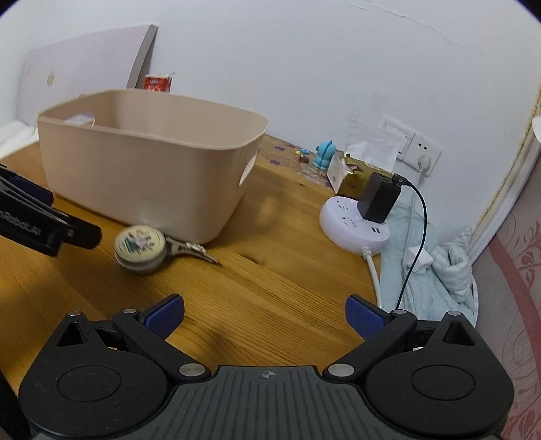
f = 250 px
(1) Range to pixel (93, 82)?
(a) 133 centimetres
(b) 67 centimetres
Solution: b
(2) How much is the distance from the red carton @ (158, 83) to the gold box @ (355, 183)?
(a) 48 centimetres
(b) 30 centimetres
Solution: a
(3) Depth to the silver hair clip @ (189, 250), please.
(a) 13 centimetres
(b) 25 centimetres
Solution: b
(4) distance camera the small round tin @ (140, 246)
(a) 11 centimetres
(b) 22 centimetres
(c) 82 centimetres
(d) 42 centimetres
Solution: b
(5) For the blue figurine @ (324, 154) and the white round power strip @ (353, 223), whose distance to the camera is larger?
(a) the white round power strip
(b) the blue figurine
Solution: b
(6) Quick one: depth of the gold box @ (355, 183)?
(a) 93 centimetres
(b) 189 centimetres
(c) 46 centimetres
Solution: c
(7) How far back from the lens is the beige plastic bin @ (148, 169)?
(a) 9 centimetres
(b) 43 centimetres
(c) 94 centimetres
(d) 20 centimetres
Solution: d
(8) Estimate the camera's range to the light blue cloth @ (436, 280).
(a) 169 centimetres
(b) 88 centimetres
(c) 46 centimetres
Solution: c
